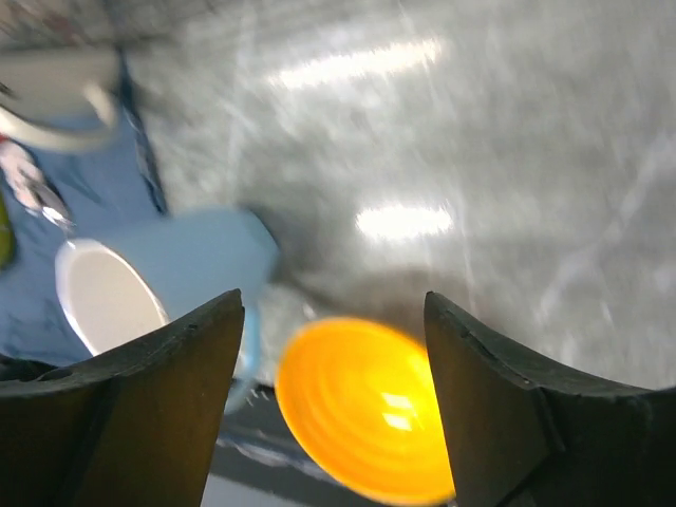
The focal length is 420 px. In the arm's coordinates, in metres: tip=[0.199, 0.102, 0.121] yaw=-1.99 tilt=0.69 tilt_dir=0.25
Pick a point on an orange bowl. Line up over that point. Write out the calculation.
Orange bowl: at (353, 386)
Spot straight below the gripper: (427, 224)
Offset right in the picture ~ -0.040 m
Offset up in the picture ~ -0.115 m
Picture right, in the arm's axes = (cos(yaw), sin(yaw)) = (cos(-1.99), sin(-1.99)) = (-0.407, -0.913)
Picture up, in the arm's axes = (-sin(yaw), cos(yaw)) = (0.913, -0.407)
Move = offset right * picture right + offset up * picture up = -0.040 * (-0.407, -0.913) + (-0.115) * (0.913, -0.407) = (-0.089, 0.083) m
Target = tip + move = (0.199, 0.102) + (-0.089, 0.083) = (0.110, 0.185) m
Distance to move = sqrt((-0.089)**2 + 0.083**2) = 0.122 m
Lined up already (within 0.02 m)? 0.122 >= 0.02, so no
